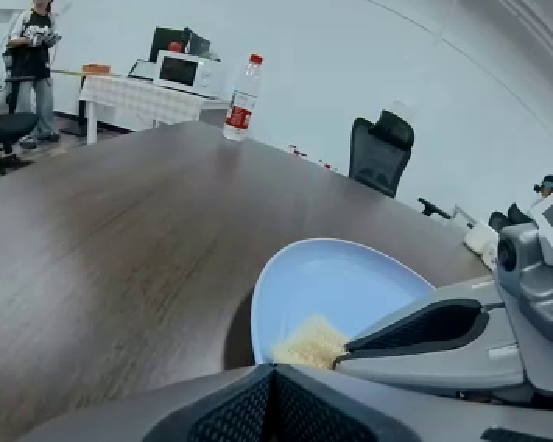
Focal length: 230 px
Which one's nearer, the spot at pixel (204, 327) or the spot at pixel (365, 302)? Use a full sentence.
For the spot at pixel (204, 327) versus the spot at pixel (365, 302), closer to the camera is the spot at pixel (204, 327).
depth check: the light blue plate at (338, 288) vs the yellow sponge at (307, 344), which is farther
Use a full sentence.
Between the light blue plate at (338, 288) and the yellow sponge at (307, 344), the one lying at greater depth is the light blue plate.
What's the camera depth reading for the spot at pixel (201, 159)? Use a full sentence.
The spot at pixel (201, 159) has a depth from the camera of 43.7 centimeters.
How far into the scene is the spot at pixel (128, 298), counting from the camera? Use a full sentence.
The distance from the camera to the spot at pixel (128, 298) comes out to 14.7 centimeters.
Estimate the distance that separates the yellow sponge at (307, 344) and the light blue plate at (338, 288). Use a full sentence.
A string stretched from the yellow sponge at (307, 344) to the light blue plate at (338, 288) would measure 10.7 centimeters.
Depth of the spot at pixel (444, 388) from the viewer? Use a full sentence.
In camera coordinates, the spot at pixel (444, 388) has a depth of 7.3 centimeters.
